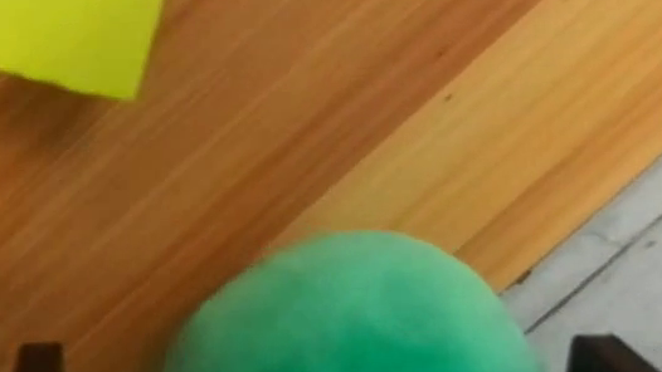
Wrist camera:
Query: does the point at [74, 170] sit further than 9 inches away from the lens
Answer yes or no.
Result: No.
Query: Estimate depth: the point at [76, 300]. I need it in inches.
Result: The range from the camera to the point at [76, 300] is 7.3 inches.
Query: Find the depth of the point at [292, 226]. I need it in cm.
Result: From the lens, the point at [292, 226] is about 19.4 centimeters away.
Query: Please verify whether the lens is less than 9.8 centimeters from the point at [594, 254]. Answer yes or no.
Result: No.
